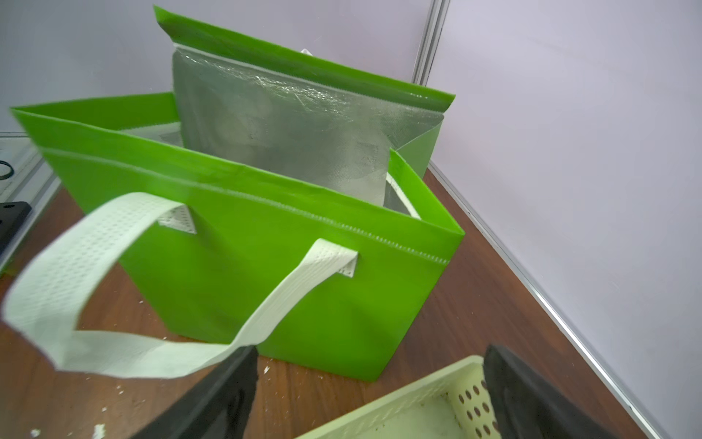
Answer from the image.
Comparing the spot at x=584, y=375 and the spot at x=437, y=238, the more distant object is the spot at x=584, y=375.
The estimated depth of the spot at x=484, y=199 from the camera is 509 mm.
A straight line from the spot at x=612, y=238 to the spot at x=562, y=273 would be 84 mm long.
